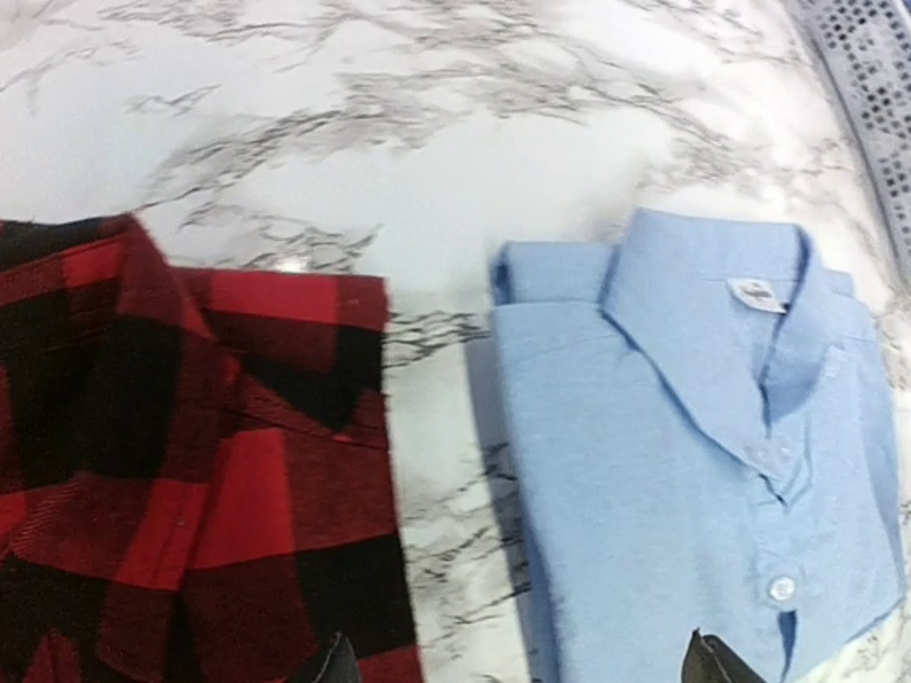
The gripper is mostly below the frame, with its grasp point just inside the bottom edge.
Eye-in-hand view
Question: Which way in the onboard image, up or down, gets the tool pointing at the collar seen at (675, 320)?
Answer: Up

Question: The collar seen at (675, 320) sits on which side of the fingers, left or right?
Answer: Right

Question: teleop check: sideways distance from claw to the blue shirt seen at (704, 437)? In cm, please.
Answer: Right: 7.3 cm

Question: Which way is the plaid shirt seen at (193, 510) from the hand, and how far along each of the hand's axes? In cm, please.
Answer: Left: 9.1 cm, up: 0.2 cm, forward: 4.2 cm

Question: Along the tool's pointing axis, how far past the tip is the blue shirt seen at (704, 437)? In cm, please.
Answer: Roughly 11.7 cm

Question: Teleop check — nudging the hand 9 cm forward, would it still be short of the collar seen at (675, 320)? Return a boolean.
Answer: True

